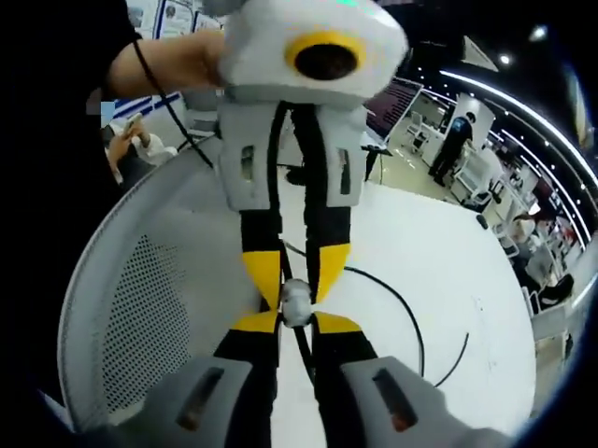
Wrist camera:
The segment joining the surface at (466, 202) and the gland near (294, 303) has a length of 3195 mm.
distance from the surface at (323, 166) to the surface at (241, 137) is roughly 47 mm
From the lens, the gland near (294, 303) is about 110 mm away.
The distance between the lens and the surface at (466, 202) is 2107 mm.
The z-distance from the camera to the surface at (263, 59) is 50 mm.
